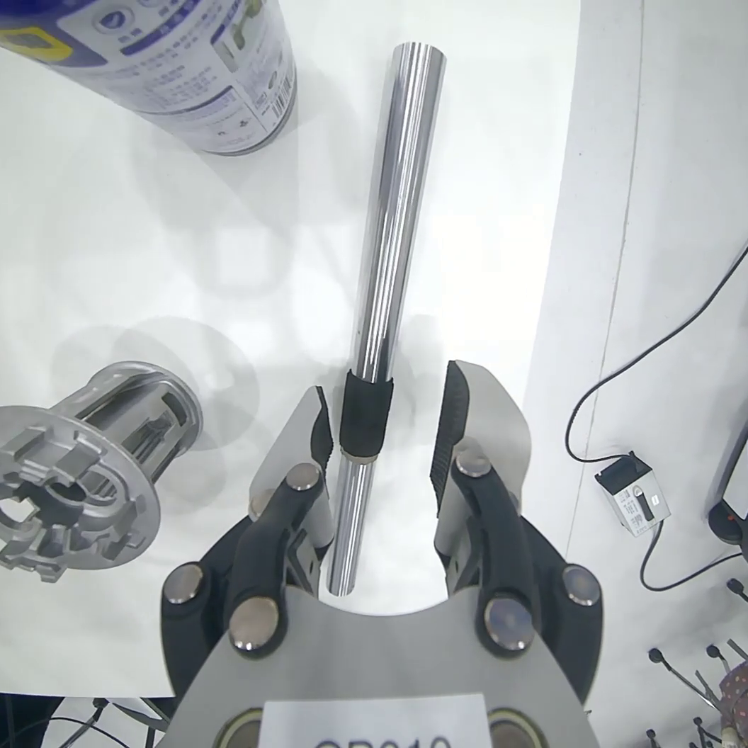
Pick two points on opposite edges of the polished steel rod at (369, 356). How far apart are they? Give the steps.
Real span ≈ 23.6 cm
Edge pixels: (331, 594), (420, 43)
Span in pixels = √((420 − 331)² + (594 − 43)²) = 558 px
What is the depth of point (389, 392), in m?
0.14
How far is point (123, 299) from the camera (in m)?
0.12
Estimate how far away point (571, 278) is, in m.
0.73
